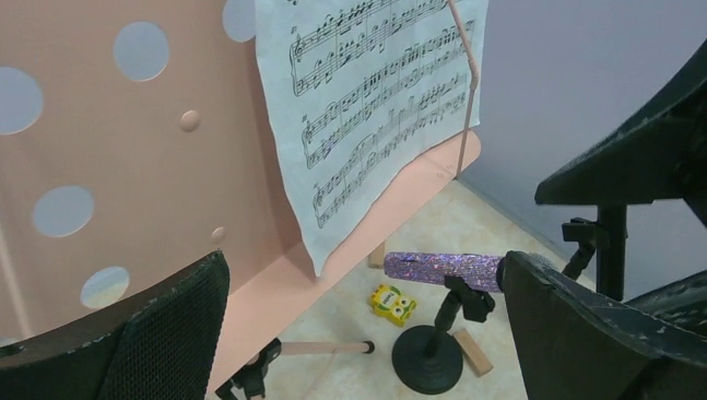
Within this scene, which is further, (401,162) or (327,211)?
(401,162)

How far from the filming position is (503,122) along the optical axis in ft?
3.12

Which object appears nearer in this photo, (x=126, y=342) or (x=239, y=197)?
(x=126, y=342)

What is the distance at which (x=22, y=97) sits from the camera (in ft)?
0.44

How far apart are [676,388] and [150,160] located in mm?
173

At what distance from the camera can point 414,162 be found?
1.160ft

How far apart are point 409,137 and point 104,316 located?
0.26 metres

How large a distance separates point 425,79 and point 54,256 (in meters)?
0.23

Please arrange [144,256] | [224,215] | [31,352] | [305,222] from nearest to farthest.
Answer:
[31,352], [144,256], [224,215], [305,222]

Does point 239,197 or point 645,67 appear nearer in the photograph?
point 239,197

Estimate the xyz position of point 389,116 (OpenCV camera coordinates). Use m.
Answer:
(0.023, -0.053, 0.298)

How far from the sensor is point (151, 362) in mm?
96

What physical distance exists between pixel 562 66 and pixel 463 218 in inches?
13.25

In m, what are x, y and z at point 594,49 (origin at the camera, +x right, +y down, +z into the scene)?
(0.390, -0.242, 0.748)

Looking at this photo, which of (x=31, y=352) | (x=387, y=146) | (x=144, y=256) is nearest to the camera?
(x=31, y=352)

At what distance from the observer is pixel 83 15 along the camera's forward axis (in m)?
0.14

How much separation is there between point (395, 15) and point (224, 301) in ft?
0.60

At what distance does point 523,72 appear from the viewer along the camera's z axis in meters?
0.86

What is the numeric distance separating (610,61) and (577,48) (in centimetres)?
5.8

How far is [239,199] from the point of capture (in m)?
0.23

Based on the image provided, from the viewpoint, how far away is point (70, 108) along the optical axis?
0.483 feet

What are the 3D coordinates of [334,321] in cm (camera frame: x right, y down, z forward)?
(-3.0, 19.8, 76.6)

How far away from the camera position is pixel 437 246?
898mm
